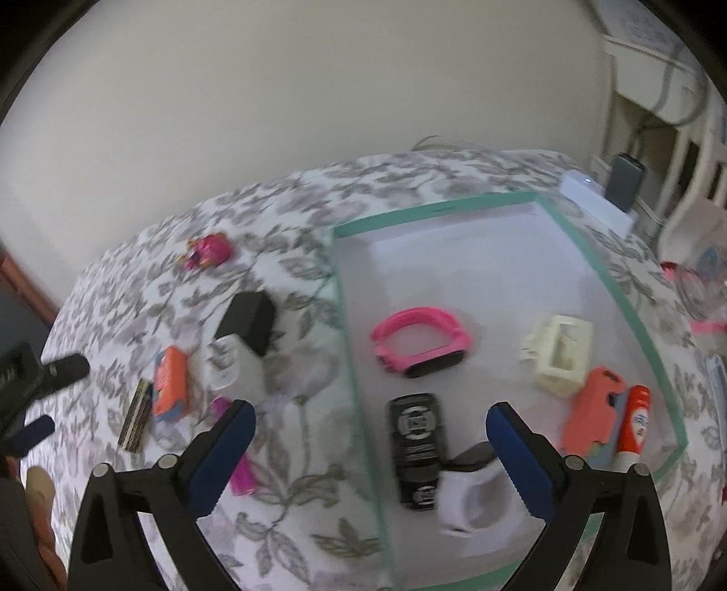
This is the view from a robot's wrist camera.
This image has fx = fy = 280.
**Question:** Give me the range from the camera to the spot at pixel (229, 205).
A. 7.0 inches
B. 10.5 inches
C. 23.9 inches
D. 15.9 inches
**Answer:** D.

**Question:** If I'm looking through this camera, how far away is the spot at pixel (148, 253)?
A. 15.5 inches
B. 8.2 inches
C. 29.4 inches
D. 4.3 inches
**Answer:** A.

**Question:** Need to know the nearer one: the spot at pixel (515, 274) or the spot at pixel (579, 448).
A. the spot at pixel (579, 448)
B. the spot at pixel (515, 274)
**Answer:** A.

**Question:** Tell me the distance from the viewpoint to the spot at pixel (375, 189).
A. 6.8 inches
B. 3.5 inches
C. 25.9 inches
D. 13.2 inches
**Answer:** D.

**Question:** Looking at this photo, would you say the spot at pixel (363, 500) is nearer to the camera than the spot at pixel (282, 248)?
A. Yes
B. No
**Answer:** A.

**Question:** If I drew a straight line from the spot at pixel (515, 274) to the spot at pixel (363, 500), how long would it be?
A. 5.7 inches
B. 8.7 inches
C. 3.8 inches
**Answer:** B.

